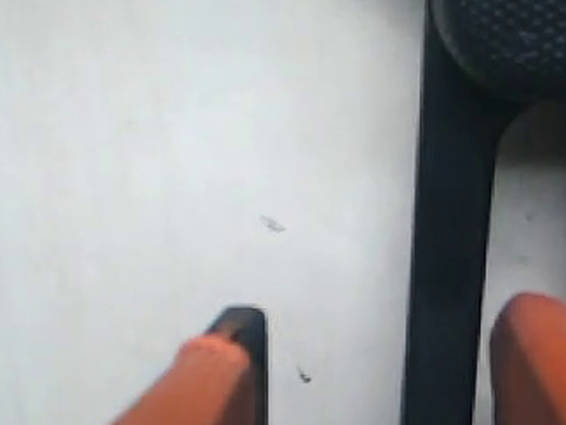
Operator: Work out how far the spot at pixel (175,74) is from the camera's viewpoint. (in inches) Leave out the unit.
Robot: 7.2
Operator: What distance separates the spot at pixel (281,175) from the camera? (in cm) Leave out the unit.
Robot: 18.6
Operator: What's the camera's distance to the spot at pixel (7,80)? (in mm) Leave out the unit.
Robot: 190
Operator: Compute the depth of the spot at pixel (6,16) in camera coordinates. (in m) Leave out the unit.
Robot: 0.185
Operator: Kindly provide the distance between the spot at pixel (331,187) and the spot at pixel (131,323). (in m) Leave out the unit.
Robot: 0.057
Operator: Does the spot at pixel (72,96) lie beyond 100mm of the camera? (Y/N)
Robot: Y
